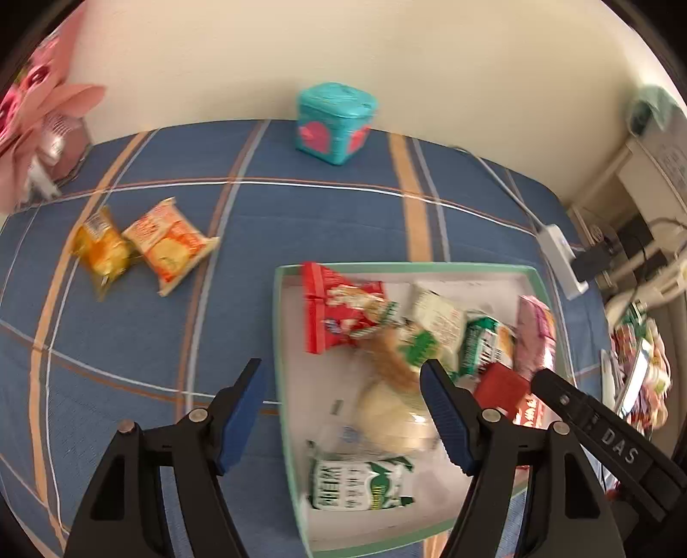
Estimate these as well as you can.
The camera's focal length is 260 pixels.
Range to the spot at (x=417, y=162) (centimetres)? Roughly 33.8 centimetres
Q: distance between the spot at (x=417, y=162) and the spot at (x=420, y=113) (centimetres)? Roughly 9.5 centimetres
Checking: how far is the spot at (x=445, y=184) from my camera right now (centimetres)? Roughly 32.5 centimetres
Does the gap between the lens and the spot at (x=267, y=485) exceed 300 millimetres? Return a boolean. False
